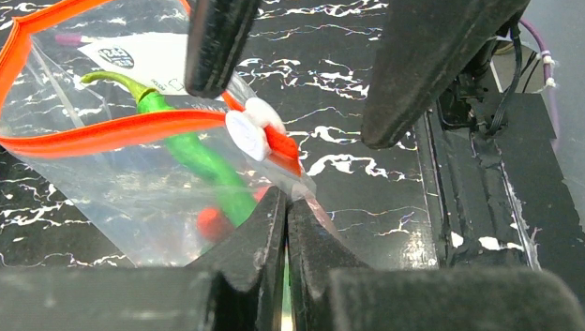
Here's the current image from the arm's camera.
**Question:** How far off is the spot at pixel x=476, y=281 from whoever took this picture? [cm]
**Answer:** Roughly 3.3 centimetres.

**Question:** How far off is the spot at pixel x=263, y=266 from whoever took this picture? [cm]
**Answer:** Roughly 8.1 centimetres.

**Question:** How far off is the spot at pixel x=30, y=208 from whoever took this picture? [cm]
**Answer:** Roughly 42.6 centimetres.

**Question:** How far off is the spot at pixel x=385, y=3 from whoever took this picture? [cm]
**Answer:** Roughly 56.0 centimetres.

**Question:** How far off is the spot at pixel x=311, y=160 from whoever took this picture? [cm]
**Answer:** Roughly 42.8 centimetres.

